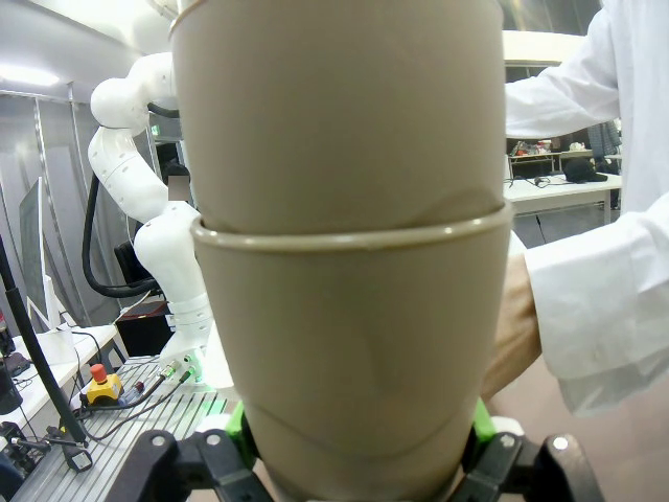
Comparing point (132, 336) and point (358, 350), the smaller distance from the camera belongs to point (358, 350).
Relative to the camera, point (551, 48) is deeper than point (278, 380) by 4866 millimeters.
The camera depth at point (299, 447) is 80 millimeters.
From point (551, 48) to point (132, 336) it is 7157 millimeters.
